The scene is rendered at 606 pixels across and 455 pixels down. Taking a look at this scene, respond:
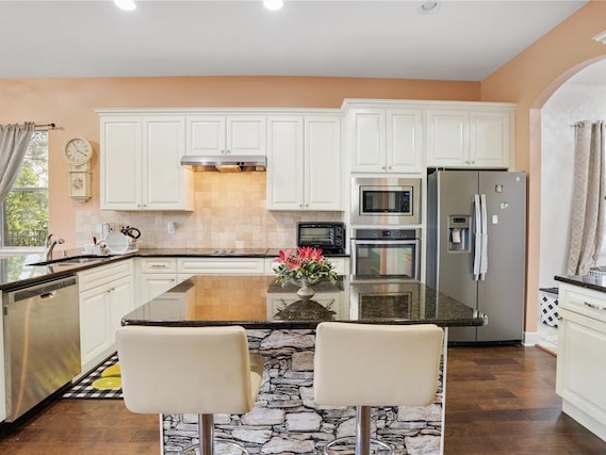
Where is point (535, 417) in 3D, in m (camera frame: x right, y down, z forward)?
(1.52, 1.24, 2.35)

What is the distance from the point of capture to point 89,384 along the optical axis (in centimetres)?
276

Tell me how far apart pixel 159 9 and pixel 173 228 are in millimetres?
2277

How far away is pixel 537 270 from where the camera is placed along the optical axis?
3.67 metres

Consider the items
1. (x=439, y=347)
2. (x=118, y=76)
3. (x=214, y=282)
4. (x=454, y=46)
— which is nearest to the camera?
(x=439, y=347)

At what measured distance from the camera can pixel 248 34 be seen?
3.30m

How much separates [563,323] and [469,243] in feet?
4.30

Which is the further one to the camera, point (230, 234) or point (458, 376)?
point (230, 234)

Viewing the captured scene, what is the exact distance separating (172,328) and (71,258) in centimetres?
268

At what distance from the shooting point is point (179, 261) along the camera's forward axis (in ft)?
12.1

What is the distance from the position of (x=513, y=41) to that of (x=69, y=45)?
169 inches

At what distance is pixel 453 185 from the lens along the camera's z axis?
353cm

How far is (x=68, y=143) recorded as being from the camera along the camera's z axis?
4162mm

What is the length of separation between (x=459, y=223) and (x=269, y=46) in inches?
101

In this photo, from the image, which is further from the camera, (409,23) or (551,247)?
(551,247)

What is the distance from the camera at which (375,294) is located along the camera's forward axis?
1.89 m

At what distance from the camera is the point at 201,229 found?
430 centimetres

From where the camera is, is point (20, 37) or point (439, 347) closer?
point (439, 347)

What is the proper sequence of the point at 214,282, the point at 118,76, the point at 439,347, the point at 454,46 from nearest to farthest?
the point at 439,347
the point at 214,282
the point at 454,46
the point at 118,76

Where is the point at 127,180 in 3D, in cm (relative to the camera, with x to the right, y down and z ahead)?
(-194, -52, 392)

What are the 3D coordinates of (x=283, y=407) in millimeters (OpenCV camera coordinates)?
(-95, 884, 1754)

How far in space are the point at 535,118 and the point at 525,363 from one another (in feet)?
7.74

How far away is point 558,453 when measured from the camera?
1.99 metres
